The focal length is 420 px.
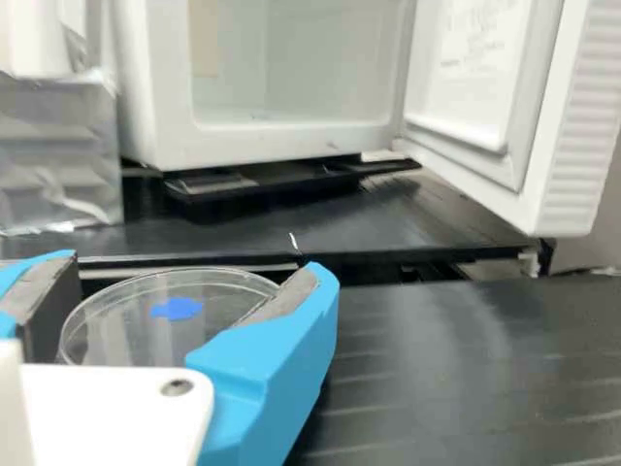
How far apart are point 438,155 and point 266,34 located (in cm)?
41.2

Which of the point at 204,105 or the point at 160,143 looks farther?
the point at 204,105

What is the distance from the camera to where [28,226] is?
12.80 inches

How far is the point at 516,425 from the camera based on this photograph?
14.0 centimetres

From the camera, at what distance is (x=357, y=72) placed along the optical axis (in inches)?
21.70

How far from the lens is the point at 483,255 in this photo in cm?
32.0

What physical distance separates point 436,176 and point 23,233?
0.438 meters

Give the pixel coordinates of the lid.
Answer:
[146,323]

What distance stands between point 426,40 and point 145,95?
284mm

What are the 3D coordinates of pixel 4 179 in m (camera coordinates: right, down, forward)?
(-0.225, -0.039, 0.310)

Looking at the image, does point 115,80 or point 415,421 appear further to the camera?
point 115,80

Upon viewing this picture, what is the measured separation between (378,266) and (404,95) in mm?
284

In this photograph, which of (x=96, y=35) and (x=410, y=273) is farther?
(x=96, y=35)

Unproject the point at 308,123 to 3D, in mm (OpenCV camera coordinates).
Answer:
(-7, -117, 452)

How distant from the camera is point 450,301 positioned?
8.51 inches

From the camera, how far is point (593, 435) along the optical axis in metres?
0.137

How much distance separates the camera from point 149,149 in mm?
352

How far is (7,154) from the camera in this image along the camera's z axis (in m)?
0.306
